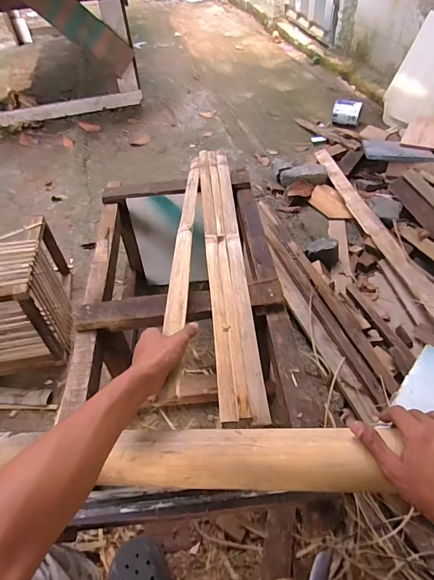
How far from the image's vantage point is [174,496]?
0.50 meters

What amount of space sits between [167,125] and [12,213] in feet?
3.22

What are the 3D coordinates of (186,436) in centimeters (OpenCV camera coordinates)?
(-4.0, 19.0, 48.2)

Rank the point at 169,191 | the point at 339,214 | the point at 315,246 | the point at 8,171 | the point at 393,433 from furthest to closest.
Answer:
the point at 8,171 > the point at 339,214 > the point at 315,246 > the point at 169,191 > the point at 393,433

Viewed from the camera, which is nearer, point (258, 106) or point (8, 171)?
point (8, 171)

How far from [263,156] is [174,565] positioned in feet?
5.26

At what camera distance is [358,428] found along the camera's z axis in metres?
0.42

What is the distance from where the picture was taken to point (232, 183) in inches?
40.09

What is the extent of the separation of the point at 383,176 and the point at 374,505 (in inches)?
48.90

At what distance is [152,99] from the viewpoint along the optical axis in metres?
2.35

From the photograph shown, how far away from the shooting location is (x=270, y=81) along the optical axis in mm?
2328

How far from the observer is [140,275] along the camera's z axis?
1230 mm

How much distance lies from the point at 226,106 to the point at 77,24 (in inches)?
34.10

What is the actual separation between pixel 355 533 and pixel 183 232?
2.269 feet

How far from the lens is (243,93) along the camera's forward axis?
2.26 m

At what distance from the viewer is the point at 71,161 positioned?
189.6cm

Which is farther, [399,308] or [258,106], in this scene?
[258,106]

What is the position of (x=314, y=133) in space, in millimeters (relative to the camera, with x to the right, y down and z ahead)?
(482, -770, 1839)

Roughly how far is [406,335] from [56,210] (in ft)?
4.70

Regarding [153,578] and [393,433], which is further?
[153,578]

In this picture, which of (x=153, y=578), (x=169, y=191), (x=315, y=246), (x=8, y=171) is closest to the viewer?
(x=153, y=578)

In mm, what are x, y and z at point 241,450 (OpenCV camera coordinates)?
(29, 193, 450)

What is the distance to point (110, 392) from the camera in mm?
413
